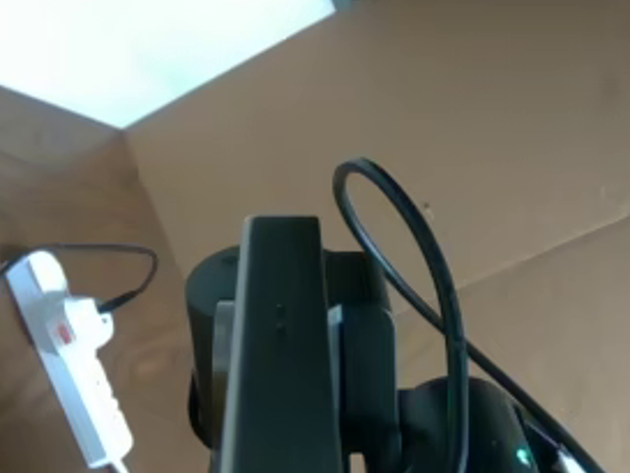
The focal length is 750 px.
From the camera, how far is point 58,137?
0.934 metres

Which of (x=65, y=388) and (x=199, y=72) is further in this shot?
(x=199, y=72)

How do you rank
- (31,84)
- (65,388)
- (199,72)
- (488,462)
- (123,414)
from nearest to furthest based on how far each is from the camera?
(488,462) < (65,388) < (123,414) < (31,84) < (199,72)

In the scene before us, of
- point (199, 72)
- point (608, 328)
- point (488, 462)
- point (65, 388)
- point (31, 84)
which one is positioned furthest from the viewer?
point (199, 72)

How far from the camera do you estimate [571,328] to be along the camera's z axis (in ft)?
3.192

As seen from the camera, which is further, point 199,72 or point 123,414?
point 199,72

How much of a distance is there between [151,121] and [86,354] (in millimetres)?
519

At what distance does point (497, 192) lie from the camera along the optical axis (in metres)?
0.997

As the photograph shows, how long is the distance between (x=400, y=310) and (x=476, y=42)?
0.365 metres

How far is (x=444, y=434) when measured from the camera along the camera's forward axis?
0.897ft

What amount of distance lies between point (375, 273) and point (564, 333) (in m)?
0.778

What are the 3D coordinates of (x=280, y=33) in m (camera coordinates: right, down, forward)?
(-0.049, -0.276, 1.062)

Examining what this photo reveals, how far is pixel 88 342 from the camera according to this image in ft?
2.219

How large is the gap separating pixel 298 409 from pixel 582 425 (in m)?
0.979

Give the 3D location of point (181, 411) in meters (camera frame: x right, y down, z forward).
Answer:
(-0.168, 0.220, 0.917)

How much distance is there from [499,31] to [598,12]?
0.395ft

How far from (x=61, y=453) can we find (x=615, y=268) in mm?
701

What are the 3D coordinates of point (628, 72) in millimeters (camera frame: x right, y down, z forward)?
(388, -200, 962)

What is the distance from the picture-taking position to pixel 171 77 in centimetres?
105.3

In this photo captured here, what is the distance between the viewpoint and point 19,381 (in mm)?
630

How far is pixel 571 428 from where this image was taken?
97.2 cm

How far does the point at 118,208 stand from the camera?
101.7 centimetres

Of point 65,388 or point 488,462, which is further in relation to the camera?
point 65,388
